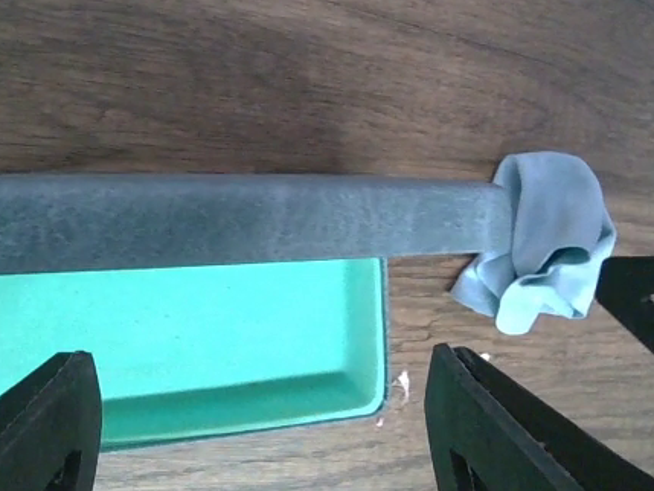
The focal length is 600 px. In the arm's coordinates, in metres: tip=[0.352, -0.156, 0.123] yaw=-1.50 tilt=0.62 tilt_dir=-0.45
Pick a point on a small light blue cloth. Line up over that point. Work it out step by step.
Small light blue cloth: at (564, 234)
Spot straight below the gripper: (152, 301)
Offset right in the picture ≈ 0.155 m
Offset up in the picture ≈ 0.020 m
Picture right, in the arm's axes = (cos(yaw), sin(yaw)) = (cos(-1.50), sin(-1.50)) = (0.071, -0.997)
Picture up, in the arm's axes = (-sin(yaw), cos(yaw)) = (0.997, 0.071)
Move = offset right × picture right + offset up × picture up = 0.155 × (0.071, -0.997) + 0.020 × (0.997, 0.071) = (0.031, -0.153) m
New position = tip + move = (0.352, -0.156) + (0.031, -0.153) = (0.383, -0.309) m
Distance to move = √(0.031² + (-0.153)²) = 0.156 m
Lined up to begin with (within 0.02 m)? 0.156 ≥ 0.02, so no
